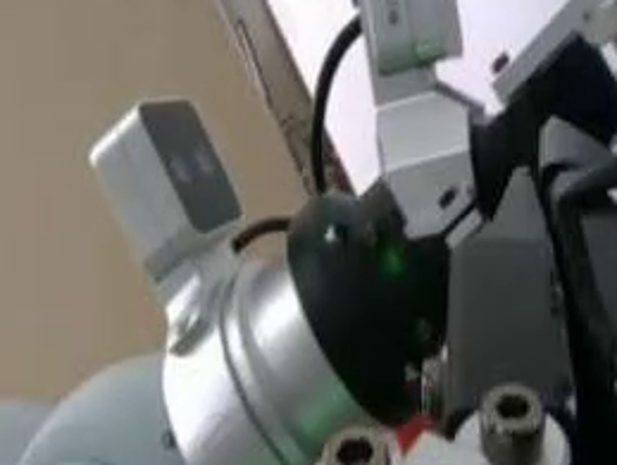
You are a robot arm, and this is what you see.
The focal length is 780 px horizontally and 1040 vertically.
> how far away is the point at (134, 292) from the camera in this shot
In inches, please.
87.3 inches
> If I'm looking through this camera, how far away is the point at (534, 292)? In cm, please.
10.8 centimetres
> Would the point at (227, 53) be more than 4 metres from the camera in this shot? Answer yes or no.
no
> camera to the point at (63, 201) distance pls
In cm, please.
219.4 centimetres
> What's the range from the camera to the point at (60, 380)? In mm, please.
2162 millimetres
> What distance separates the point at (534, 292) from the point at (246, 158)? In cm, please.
222.5 centimetres
